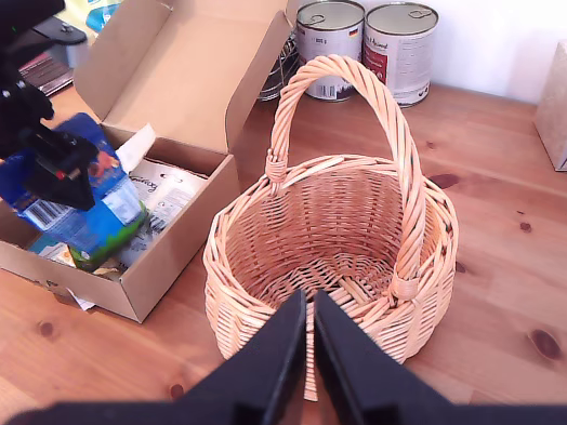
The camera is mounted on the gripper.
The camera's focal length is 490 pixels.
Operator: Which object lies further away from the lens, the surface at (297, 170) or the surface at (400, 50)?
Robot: surface at (400, 50)
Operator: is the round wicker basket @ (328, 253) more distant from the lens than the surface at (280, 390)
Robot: yes
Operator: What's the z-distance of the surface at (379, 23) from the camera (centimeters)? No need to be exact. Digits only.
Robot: 67
